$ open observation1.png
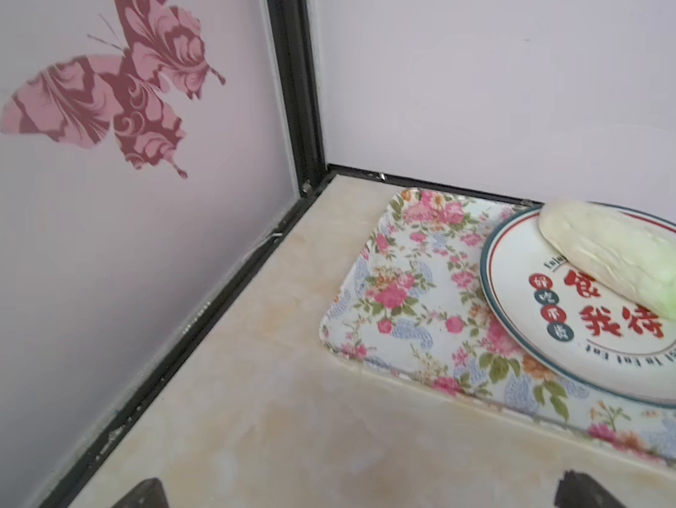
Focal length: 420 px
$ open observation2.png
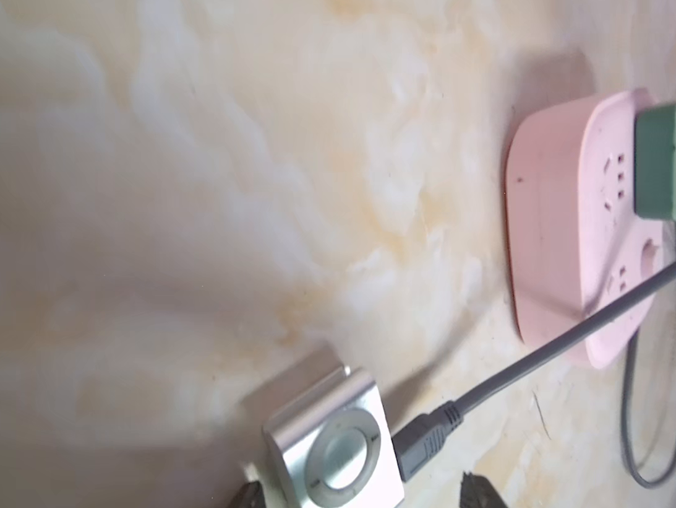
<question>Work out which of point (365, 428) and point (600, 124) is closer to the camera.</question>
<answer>point (365, 428)</answer>
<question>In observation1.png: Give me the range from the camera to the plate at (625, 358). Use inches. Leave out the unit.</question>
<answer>10.5</answer>
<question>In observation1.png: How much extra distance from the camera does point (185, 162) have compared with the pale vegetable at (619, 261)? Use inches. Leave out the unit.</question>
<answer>3.7</answer>
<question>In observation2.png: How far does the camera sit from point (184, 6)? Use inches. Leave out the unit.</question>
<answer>3.1</answer>
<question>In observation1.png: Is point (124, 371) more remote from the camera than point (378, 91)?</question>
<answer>Nope.</answer>
